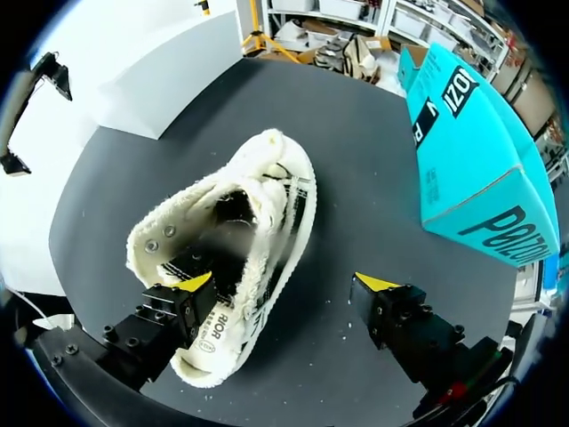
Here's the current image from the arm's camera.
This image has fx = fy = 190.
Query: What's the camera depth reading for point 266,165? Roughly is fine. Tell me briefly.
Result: Point 266,165 has a depth from the camera of 0.13 m.
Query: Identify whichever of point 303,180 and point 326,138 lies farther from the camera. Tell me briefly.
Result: Between point 303,180 and point 326,138, the greater distance from the camera belongs to point 326,138.
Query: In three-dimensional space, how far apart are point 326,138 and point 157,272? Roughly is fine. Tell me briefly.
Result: The distance of point 326,138 from point 157,272 is about 0.24 m.
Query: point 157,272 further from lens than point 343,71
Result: No
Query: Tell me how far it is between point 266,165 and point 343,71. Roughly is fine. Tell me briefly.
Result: As the crow flies, point 266,165 to point 343,71 is 1.57 m.
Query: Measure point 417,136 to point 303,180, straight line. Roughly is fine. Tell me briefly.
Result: From point 417,136 to point 303,180 it is 0.22 m.
